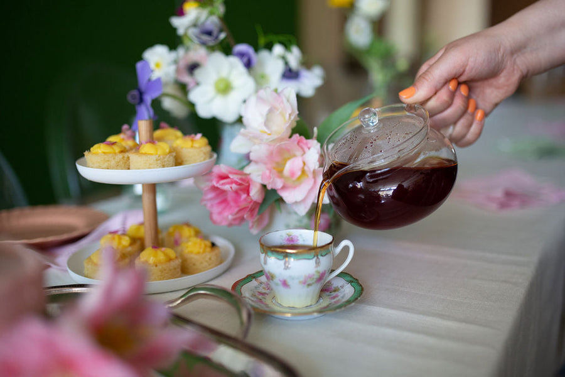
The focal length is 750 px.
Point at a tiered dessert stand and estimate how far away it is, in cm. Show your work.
Pixel: (151, 212)
Edge pixels: (137, 122), (186, 287)
Size in the image = √((186 - 137)² + (287 - 122)²) = 172 px
Actual size ≈ 19.7 cm
Depth = focal length · actual size / size in the image = 750 · 19.7 / 172 = 85.9 cm
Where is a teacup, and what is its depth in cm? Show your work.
Pixel: (299, 264)
Edge pixels: (265, 276), (352, 247)
Size in the image = √((352 - 265)² + (276 - 247)²) = 92 px
Actual size ≈ 9.3 cm
Depth = focal length · actual size / size in the image = 750 · 9.3 / 92 = 75.8 cm
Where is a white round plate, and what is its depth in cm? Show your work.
Pixel: (161, 284)
Edge pixels: (69, 271), (231, 263)
Size in the image = √((231 - 69)² + (271 - 263)²) = 162 px
Actual size ≈ 18.9 cm
Depth = focal length · actual size / size in the image = 750 · 18.9 / 162 = 87.5 cm
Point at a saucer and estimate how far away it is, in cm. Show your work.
Pixel: (324, 305)
Edge pixels: (231, 289), (360, 296)
Size in the image = √((360 - 231)² + (296 - 289)²) = 129 px
Actual size ≈ 13.6 cm
Depth = focal length · actual size / size in the image = 750 · 13.6 / 129 = 79.1 cm
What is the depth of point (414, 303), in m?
0.813
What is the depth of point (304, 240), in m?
0.810
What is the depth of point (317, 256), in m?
0.757
